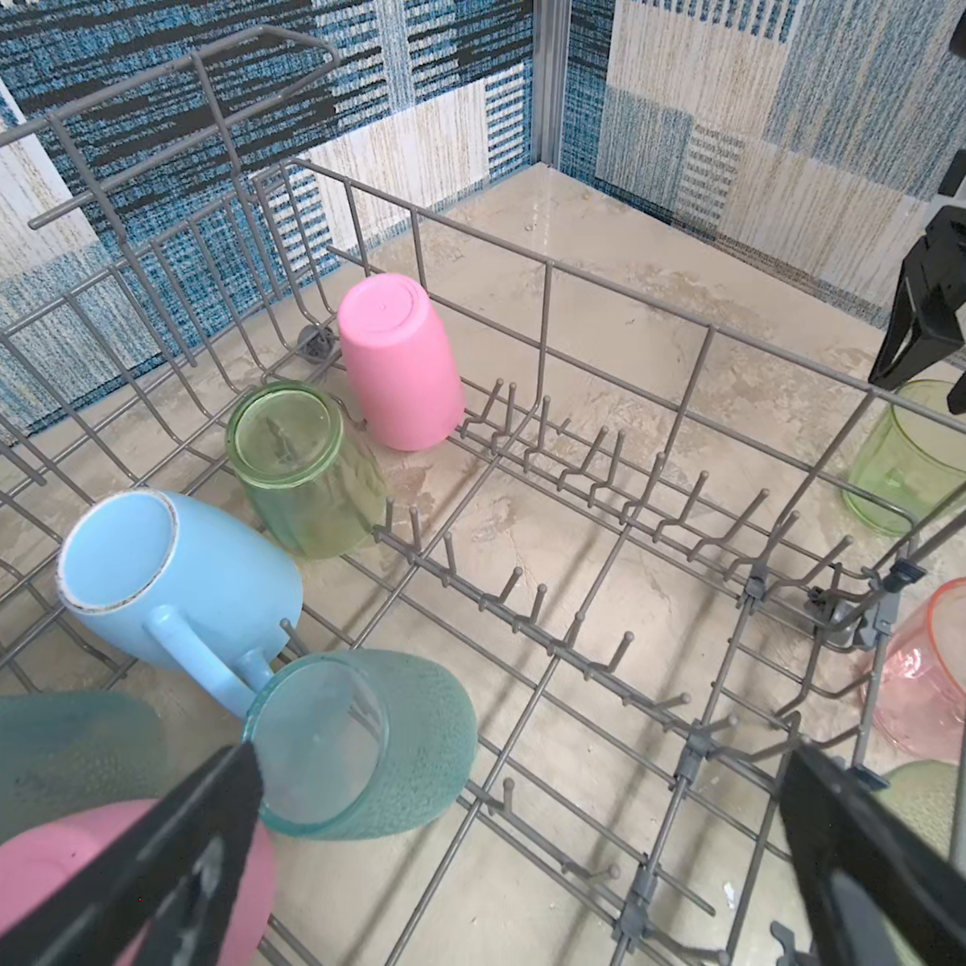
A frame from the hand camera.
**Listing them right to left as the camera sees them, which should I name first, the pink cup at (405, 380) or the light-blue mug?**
the pink cup

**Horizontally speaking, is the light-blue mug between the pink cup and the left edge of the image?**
yes

